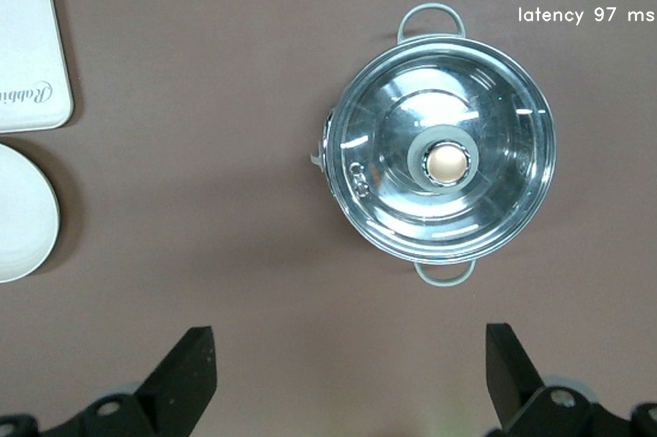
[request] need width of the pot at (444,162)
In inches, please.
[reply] Maybe 9.4 in.
